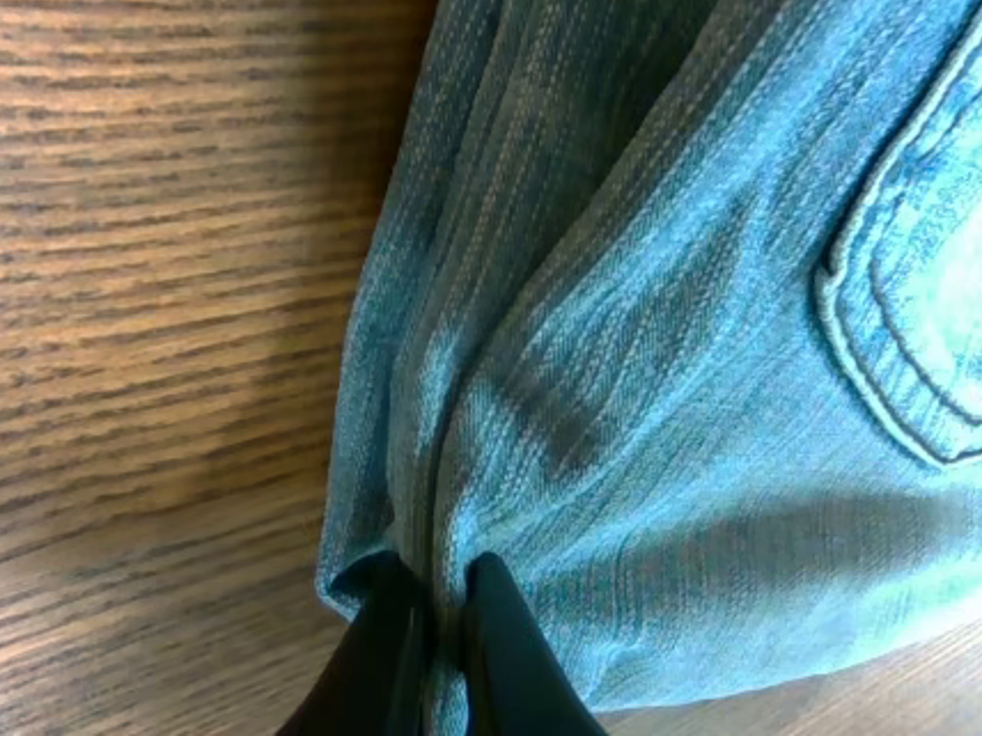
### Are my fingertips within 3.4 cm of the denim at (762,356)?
No

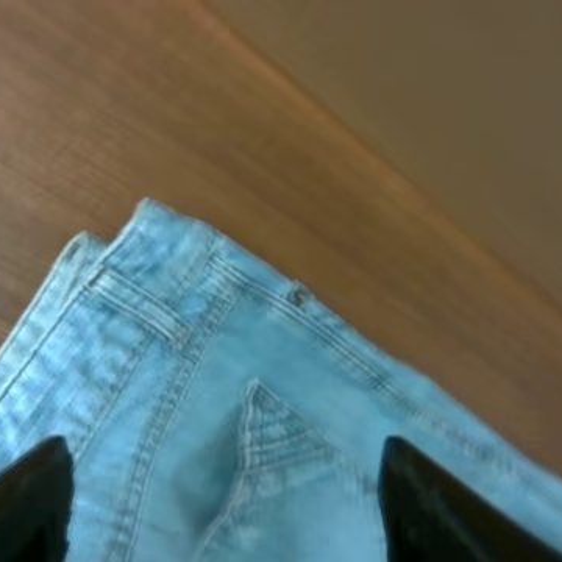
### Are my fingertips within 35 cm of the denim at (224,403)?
Yes

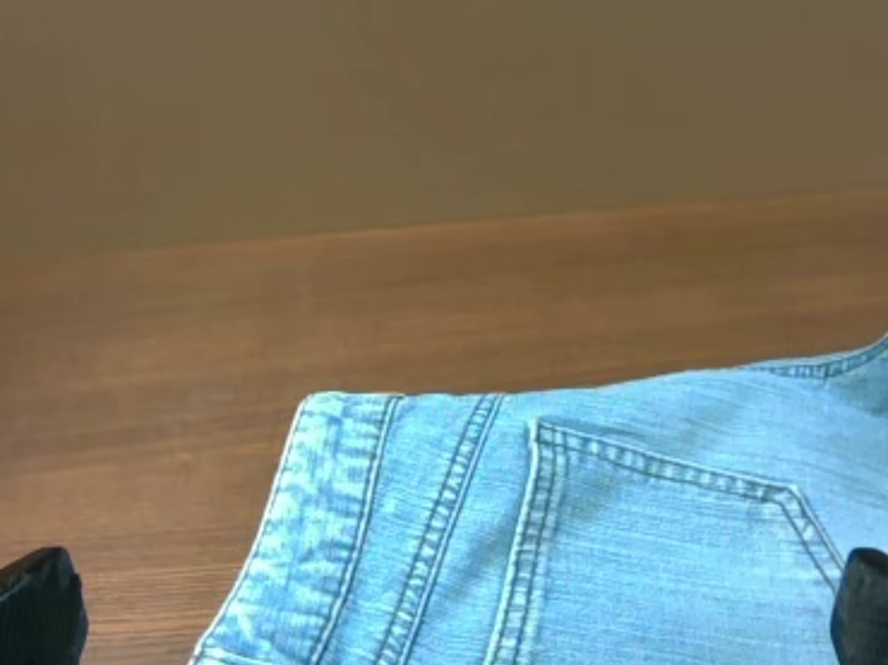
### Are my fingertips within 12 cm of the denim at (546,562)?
No

